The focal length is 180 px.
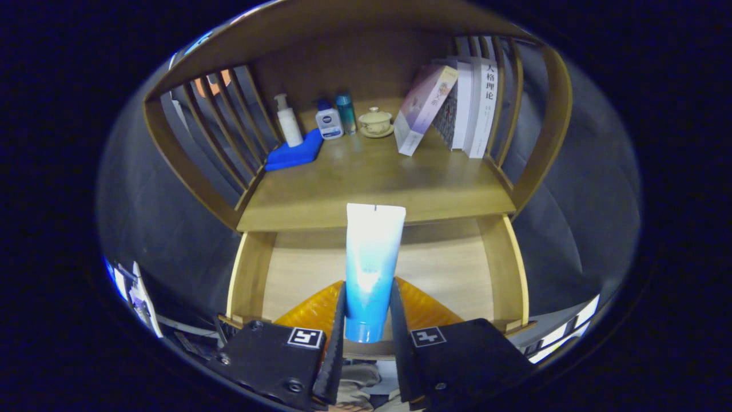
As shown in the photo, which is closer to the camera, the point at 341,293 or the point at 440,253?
the point at 341,293

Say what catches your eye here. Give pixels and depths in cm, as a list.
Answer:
- small white-and-blue bottle (329, 121): 41.5 cm
- white-and-blue tube (371, 269): 11.5 cm
- countertop (377, 183): 33.2 cm
- saucer (375, 136): 42.7 cm
- drawer (446, 269): 32.5 cm
- white pump bottle (288, 120): 39.6 cm

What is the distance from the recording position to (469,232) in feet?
1.215

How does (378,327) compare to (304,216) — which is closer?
(378,327)

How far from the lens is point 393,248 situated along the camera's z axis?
0.116 meters

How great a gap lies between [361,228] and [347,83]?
45.2 cm

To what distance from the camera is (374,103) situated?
415 millimetres

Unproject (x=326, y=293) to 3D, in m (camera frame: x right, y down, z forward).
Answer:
(-0.032, 0.069, 0.115)

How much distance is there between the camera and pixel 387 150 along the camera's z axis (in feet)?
1.315

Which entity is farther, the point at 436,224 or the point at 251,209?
the point at 436,224

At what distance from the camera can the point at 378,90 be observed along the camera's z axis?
0.380 m

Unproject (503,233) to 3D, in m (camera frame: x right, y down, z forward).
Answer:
(0.239, 0.051, 0.265)

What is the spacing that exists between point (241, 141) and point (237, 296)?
0.379 metres

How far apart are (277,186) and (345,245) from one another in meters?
0.215

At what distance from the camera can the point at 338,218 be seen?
29.1cm

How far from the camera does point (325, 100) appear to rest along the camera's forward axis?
378 millimetres

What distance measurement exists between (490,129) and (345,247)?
423mm

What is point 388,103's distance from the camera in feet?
1.352
